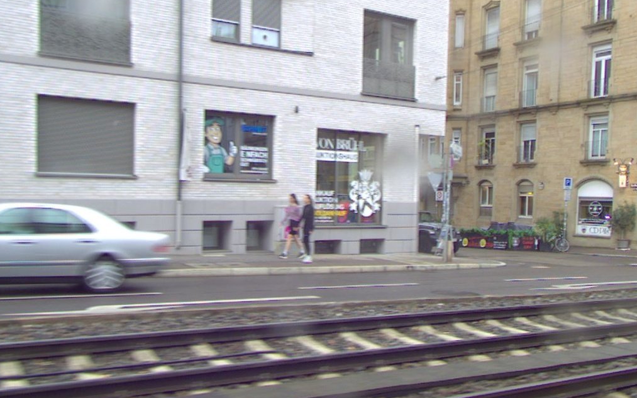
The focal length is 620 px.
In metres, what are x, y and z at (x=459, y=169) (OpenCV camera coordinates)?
(8.91, -1.77, 40.06)

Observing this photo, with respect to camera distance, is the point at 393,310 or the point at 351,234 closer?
the point at 393,310

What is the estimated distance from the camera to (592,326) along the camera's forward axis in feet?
26.9

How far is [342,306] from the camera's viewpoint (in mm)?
8650

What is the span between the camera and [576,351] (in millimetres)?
6756

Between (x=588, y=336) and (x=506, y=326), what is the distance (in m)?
1.12

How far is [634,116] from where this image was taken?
31.2 meters

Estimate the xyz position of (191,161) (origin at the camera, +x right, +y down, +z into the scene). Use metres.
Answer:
(-3.38, -0.94, 16.30)

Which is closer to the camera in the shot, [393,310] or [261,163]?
[393,310]

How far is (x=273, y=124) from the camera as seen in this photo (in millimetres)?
17726

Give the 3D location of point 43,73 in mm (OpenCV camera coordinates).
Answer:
(-6404, -2809, 14192)

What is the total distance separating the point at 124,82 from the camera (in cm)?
1528

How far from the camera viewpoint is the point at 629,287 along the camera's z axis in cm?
1254

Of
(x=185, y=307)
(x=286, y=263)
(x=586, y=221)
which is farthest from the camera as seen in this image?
(x=586, y=221)

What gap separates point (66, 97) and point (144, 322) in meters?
9.45

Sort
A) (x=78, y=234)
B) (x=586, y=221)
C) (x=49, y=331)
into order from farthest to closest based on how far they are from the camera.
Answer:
(x=586, y=221) > (x=78, y=234) > (x=49, y=331)

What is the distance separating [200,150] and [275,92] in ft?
9.05

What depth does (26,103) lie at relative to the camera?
1396cm

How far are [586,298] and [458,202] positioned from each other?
98.8 feet

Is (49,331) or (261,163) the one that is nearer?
(49,331)

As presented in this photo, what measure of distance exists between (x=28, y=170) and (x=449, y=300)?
9954mm

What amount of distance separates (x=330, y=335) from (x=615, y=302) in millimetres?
6128

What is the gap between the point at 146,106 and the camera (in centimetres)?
1555
